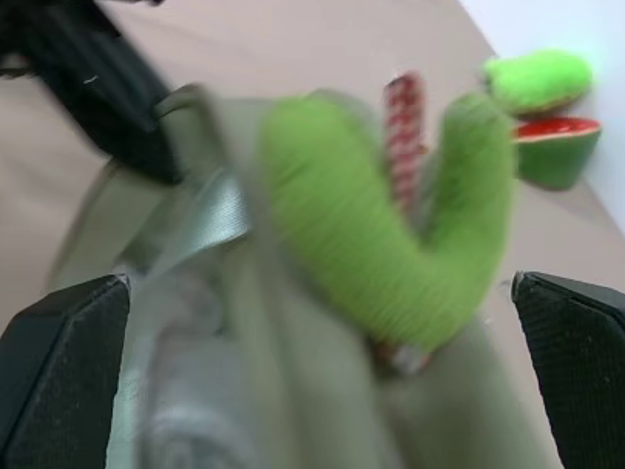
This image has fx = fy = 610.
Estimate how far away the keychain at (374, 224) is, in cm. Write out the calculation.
Physical size ~ 5.3 cm
Endpoints: (277, 225), (509, 223)
Size in the image = sqrt((509 - 277)**2 + (225 - 223)**2) = 232 px
Depth = focal length * physical size / size in the image = 610 * 5.3 / 232 = 13.9 cm
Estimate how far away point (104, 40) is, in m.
0.19
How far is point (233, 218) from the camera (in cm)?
14.4
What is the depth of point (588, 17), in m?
0.64
